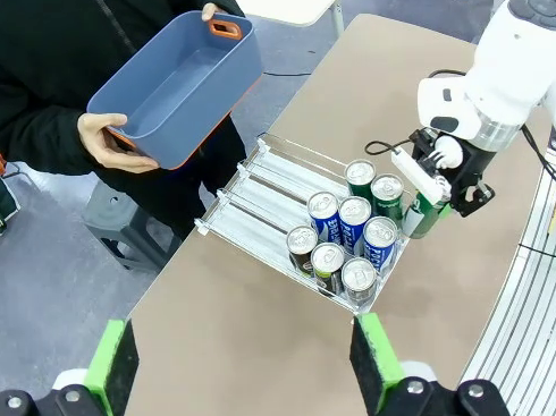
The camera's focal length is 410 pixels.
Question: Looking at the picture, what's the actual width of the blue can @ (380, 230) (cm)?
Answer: 4.5 cm

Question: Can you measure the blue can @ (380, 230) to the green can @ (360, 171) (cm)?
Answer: That's roughly 10.9 cm.

